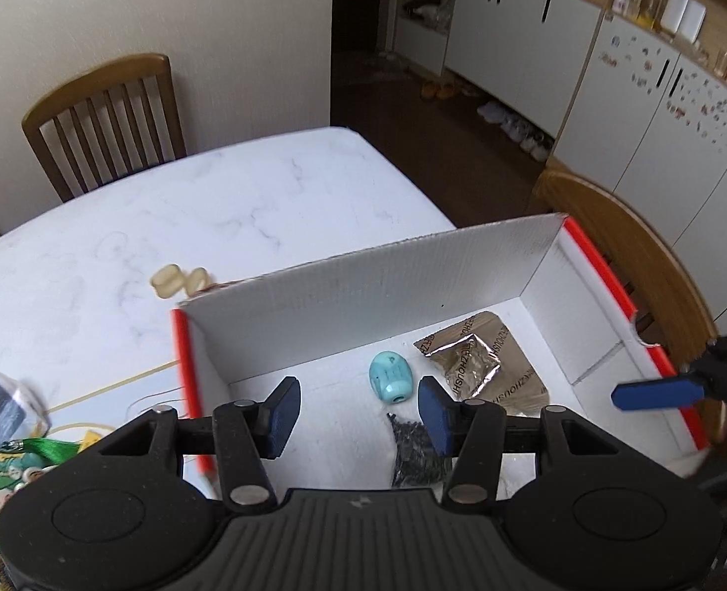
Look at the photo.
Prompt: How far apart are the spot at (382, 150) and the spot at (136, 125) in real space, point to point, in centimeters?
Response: 120.8 centimeters

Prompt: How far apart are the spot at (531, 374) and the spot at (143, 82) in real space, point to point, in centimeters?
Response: 109.3 centimeters

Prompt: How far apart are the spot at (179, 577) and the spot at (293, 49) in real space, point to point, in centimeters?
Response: 125.8 centimeters

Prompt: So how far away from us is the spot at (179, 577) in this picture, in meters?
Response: 0.037 meters

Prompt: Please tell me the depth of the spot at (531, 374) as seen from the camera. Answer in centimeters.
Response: 25.3 centimeters

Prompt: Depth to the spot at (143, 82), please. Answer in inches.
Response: 30.1 inches

